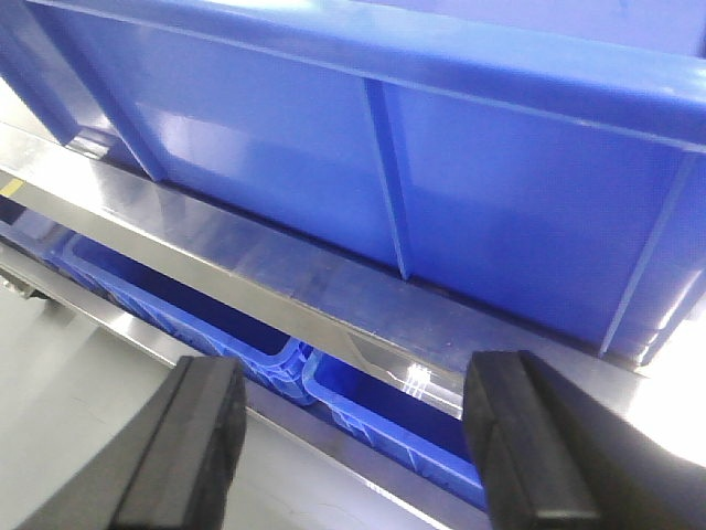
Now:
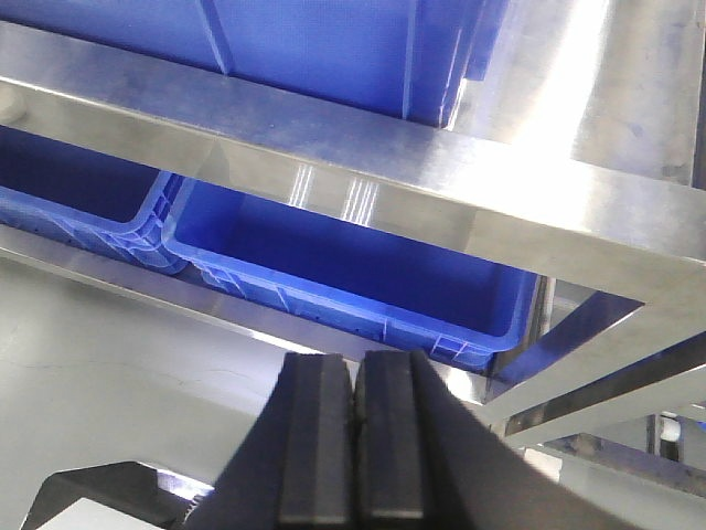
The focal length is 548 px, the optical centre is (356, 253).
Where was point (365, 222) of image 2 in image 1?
hidden
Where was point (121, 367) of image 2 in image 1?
[238, 481]
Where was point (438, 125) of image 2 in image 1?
[637, 363]
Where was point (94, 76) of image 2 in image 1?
[282, 269]
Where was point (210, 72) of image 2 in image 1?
[390, 277]
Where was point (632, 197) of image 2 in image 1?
out of view
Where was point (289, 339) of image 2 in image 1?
[413, 503]
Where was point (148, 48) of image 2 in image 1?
[333, 244]
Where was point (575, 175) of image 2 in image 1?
out of view
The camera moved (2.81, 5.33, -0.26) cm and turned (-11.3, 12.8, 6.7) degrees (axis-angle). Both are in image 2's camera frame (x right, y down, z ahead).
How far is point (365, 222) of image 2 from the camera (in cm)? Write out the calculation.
In image 1: hidden, so can't triangulate
Depth by eye ≈ 31.4 cm
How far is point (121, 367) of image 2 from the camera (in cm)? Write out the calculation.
In image 1: (238, 481)
Lens distortion: small
With the camera's turn undone = (238, 481) rotated by (11.3, -12.8, -6.7) degrees = (136, 392)
Disparity in y = 392 - 367 = 25 px
Pixels from centre = 392 - 253 = 139 px
Depth = (focal length × move down - pixels from centre × move ahead) / disparity = (548 × 5.33 - 139 × (-0.26)) / 25 = (2920.84 - (-36.14)) / 25 = 2956.98 / 25 = 118.3 cm
